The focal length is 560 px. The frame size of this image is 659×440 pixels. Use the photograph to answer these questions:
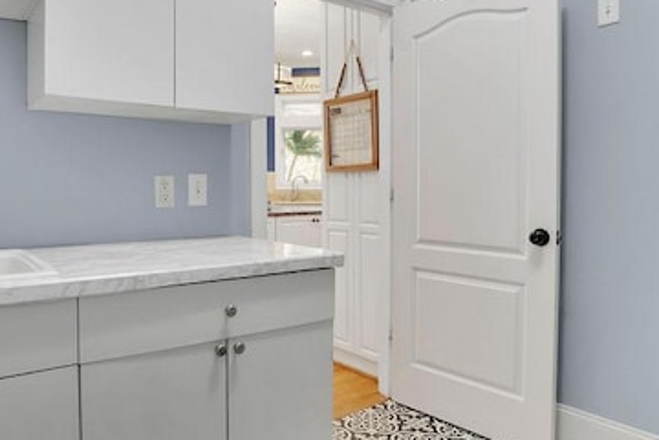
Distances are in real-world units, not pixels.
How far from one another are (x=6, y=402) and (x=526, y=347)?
1998 millimetres

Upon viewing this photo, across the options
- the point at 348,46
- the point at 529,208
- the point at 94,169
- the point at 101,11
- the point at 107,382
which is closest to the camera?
the point at 107,382

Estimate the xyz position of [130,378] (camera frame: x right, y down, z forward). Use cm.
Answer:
(-49, 39, 136)

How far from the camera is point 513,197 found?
248 cm

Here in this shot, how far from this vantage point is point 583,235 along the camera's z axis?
247cm

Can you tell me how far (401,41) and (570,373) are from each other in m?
1.72

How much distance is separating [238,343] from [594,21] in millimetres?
1958

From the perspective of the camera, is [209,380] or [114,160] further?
[114,160]

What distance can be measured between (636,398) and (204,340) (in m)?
1.80

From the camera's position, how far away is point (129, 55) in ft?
5.33

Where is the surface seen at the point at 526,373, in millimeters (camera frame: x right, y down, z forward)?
(818, 638, 2468)

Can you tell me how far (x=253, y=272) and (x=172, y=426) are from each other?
17.5 inches

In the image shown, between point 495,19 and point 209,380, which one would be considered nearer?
point 209,380

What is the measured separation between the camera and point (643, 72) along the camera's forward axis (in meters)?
2.25

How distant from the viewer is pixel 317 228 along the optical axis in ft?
15.1

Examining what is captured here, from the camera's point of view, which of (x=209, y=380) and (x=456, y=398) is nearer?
(x=209, y=380)

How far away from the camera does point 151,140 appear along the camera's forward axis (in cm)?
203

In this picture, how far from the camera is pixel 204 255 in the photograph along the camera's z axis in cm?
168

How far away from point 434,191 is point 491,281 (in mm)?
493

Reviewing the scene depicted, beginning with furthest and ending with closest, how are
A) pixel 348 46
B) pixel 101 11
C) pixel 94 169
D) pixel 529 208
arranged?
1. pixel 348 46
2. pixel 529 208
3. pixel 94 169
4. pixel 101 11

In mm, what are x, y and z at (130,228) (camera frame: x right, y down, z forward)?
(-731, 28, 2002)

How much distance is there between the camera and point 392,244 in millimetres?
2953

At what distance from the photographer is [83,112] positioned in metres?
1.84
